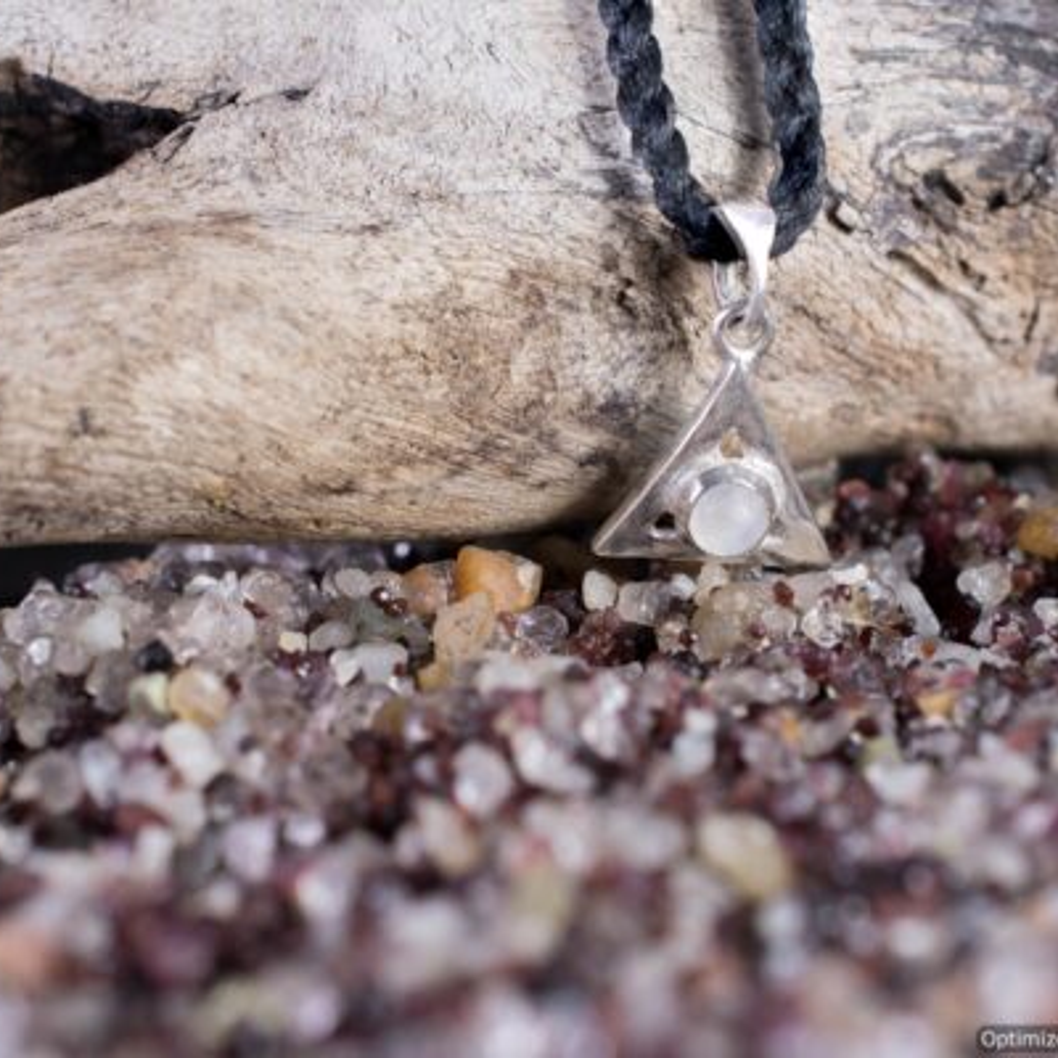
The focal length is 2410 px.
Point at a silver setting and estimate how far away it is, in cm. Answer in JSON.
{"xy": [726, 443], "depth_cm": 15.6}
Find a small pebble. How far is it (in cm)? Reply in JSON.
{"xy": [744, 853], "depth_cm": 12.6}
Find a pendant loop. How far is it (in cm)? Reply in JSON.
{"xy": [755, 260], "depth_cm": 15.3}
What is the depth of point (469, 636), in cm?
15.3
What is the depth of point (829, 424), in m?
0.171
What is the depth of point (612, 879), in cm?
12.4
